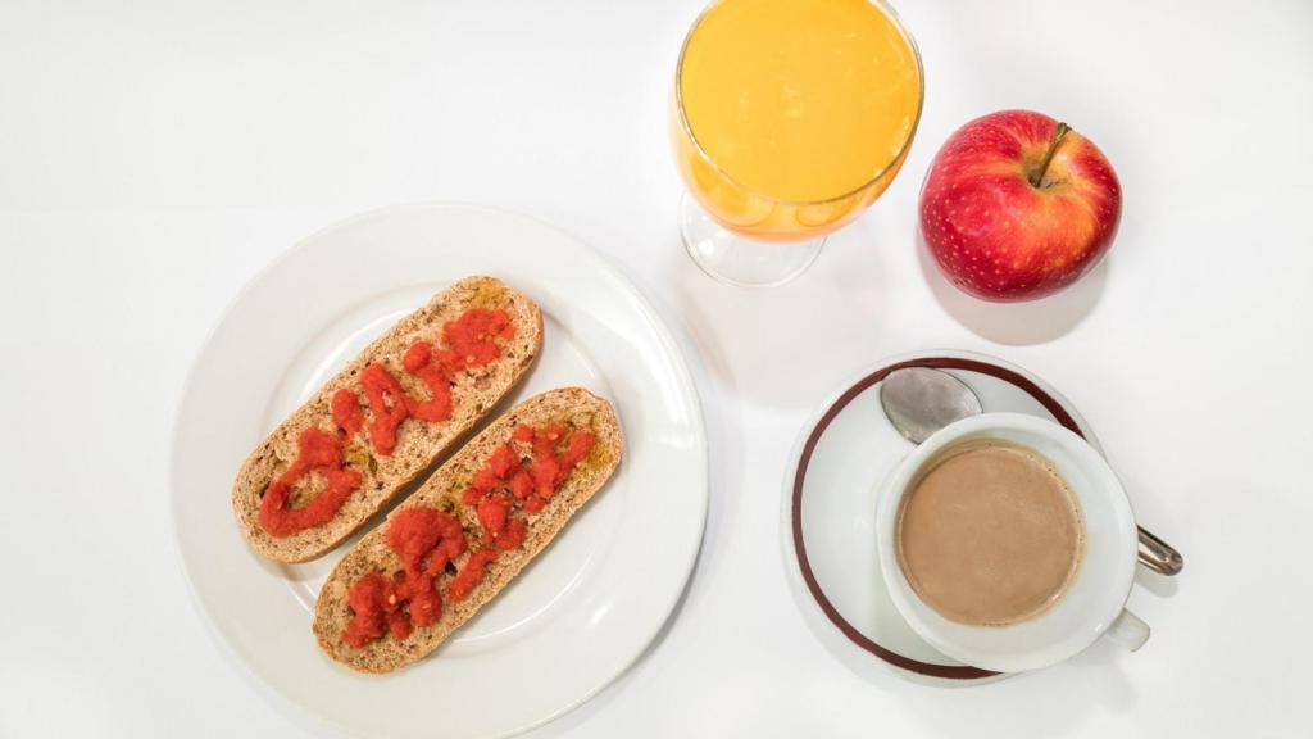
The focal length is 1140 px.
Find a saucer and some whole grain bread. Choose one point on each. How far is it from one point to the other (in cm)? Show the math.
Saucer: pixel (850, 509), depth ≈ 48.4 cm
Whole grain bread: pixel (450, 502), depth ≈ 49.7 cm
Gap across the image ≈ 17.2 cm
Depth gap = 49.7 - 48.4 = 1.3 cm
Distance = sqrt(gap across the image^2 + depth gap^2) = sqrt(17.2^2 + 1.3^2) = 17.2 cm
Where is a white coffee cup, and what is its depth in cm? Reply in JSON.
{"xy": [1084, 589], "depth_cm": 43.8}
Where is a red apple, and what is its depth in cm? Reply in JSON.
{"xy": [1018, 205], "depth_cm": 46.3}
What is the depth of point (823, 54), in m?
0.426
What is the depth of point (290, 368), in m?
0.504
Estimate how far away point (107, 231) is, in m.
0.531
